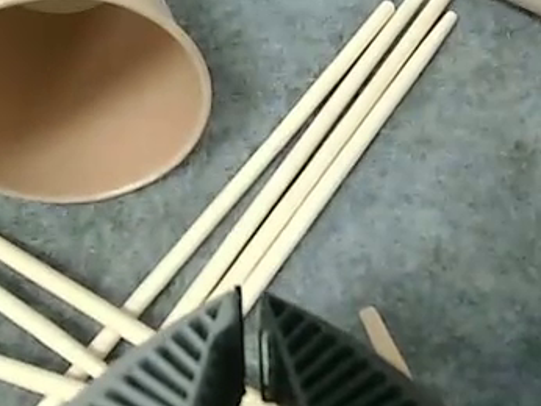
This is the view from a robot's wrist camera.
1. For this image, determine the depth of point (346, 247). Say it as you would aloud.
Eighteen centimetres
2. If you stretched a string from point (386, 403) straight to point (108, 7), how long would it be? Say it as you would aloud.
Sixteen centimetres
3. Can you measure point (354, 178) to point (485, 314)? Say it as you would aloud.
Five centimetres
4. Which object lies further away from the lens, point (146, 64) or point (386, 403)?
Point (146, 64)
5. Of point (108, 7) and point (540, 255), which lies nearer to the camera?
Point (540, 255)
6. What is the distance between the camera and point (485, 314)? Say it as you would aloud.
Seventeen centimetres
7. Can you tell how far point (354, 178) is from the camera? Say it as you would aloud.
Nineteen centimetres
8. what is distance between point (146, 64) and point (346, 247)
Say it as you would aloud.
Eight centimetres
